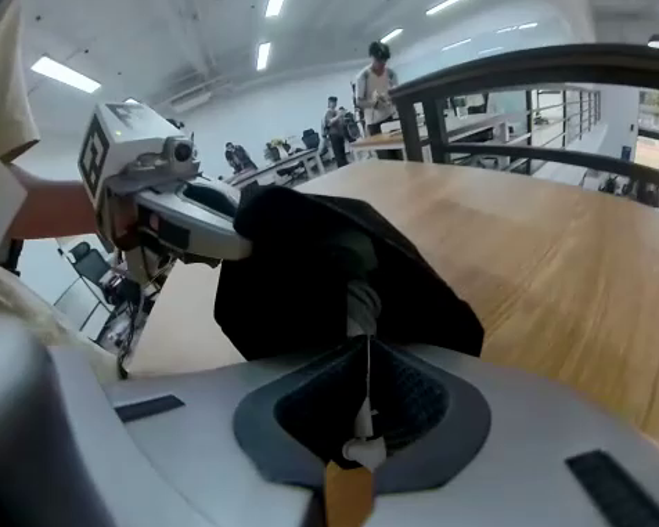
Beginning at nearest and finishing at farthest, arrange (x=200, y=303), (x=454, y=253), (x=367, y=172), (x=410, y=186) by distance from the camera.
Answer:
(x=454, y=253) → (x=200, y=303) → (x=410, y=186) → (x=367, y=172)

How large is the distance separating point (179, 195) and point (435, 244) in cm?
28.2

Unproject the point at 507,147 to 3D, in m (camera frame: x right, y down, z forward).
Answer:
(0.447, -0.291, 0.363)

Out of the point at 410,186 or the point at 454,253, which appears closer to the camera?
the point at 454,253

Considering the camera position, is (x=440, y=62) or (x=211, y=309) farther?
(x=440, y=62)

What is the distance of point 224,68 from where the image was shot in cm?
379.2

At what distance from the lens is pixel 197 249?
14.5 cm

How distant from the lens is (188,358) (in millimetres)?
250

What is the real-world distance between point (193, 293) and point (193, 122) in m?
6.314

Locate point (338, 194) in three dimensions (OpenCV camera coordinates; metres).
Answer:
(0.021, -0.188, 0.553)

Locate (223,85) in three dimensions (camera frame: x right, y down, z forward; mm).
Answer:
(-2959, -4406, 4109)

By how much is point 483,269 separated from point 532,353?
103 millimetres

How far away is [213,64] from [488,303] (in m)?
6.641

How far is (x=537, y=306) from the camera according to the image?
129 mm

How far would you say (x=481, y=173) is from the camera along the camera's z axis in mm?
355

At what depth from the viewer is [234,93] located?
4345mm

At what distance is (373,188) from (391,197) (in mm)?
93

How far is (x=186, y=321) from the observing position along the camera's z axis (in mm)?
322

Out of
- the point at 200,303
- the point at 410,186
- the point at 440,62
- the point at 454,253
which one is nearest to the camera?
the point at 454,253

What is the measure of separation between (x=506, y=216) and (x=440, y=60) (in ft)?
20.839

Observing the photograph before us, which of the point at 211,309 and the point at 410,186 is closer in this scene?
the point at 211,309

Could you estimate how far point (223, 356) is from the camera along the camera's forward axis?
23.5 cm

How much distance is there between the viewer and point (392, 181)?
487mm
